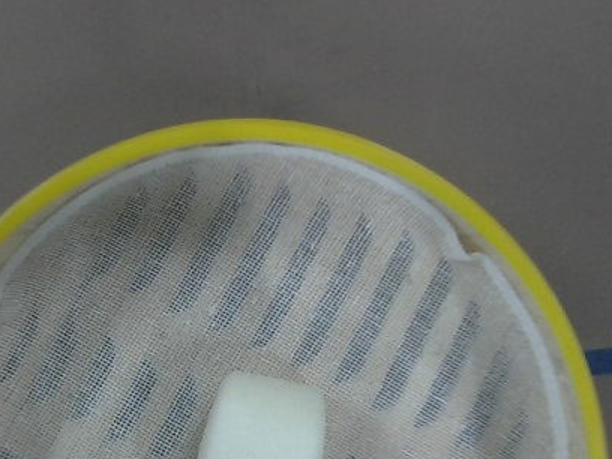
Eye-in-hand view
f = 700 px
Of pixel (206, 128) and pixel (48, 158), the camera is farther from pixel (48, 158).
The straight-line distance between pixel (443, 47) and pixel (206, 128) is 11 cm.
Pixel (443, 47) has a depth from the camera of 27 cm.
